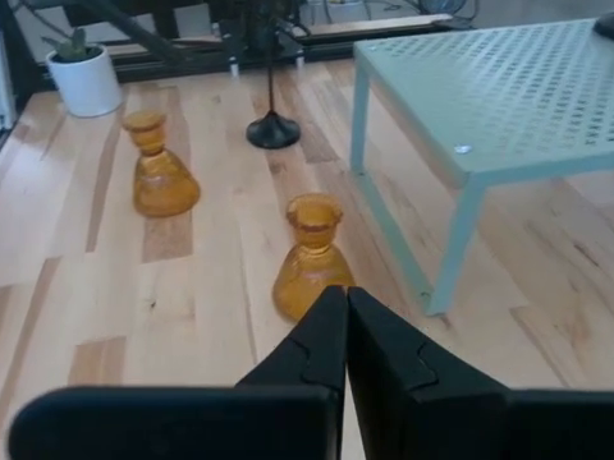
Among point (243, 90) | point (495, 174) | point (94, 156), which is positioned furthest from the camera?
point (243, 90)

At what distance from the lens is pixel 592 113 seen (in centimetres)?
27.5

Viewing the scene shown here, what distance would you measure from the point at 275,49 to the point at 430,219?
0.425 meters

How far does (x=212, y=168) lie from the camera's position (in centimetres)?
47.5

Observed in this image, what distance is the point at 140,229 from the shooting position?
0.402 meters

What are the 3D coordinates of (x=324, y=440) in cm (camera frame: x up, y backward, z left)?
(-1.9, -3.7, -0.2)

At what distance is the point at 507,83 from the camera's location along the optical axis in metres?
0.310

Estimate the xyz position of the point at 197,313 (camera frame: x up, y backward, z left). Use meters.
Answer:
(-0.066, -0.329, 0.086)

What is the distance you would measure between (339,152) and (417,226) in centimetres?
14.6

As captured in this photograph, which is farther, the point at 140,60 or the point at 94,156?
the point at 140,60

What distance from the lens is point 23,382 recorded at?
28.8 centimetres

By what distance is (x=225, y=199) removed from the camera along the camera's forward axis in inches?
17.06

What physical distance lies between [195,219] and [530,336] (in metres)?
0.309

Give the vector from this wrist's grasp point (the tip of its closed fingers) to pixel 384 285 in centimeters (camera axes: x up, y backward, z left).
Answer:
(-2.7, -23.9, -5.4)

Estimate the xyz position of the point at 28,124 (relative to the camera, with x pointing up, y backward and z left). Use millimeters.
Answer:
(141, -556, 373)

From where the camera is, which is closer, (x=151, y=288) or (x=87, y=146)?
(x=151, y=288)

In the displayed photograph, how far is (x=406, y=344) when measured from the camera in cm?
7.2

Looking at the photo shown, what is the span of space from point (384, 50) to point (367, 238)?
0.166m

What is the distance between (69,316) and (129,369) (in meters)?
0.077

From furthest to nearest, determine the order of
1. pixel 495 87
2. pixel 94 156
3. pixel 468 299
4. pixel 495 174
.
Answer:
pixel 94 156
pixel 468 299
pixel 495 87
pixel 495 174

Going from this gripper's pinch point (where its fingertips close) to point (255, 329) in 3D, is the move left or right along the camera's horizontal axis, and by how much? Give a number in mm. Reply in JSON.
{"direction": "left", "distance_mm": 50}

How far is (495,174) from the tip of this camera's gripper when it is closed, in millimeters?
166

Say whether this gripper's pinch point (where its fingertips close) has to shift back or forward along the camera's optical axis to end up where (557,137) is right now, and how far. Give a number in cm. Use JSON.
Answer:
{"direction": "forward", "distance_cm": 14.6}

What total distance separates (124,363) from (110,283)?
0.273 ft

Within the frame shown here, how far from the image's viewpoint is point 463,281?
350 mm

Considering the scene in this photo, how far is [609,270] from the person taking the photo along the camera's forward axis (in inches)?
14.01

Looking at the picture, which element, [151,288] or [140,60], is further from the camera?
[140,60]
